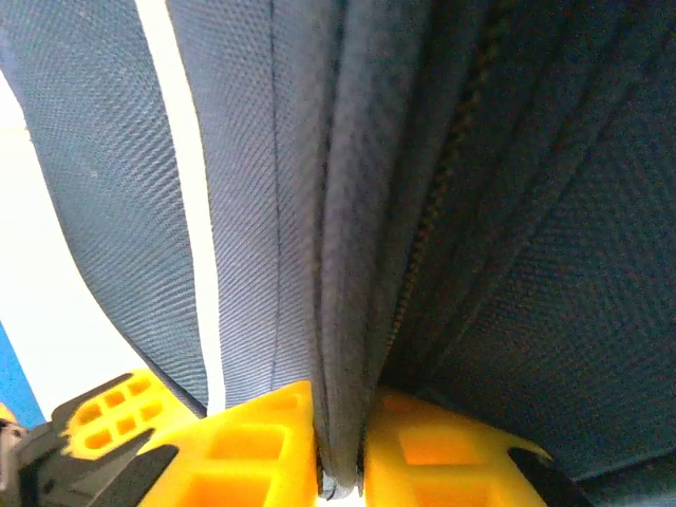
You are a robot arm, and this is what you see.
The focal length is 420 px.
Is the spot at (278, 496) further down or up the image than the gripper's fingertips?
Down

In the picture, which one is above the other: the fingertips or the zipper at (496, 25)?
The zipper at (496, 25)

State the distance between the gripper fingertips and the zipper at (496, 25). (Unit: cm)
Approximately 7.8 cm

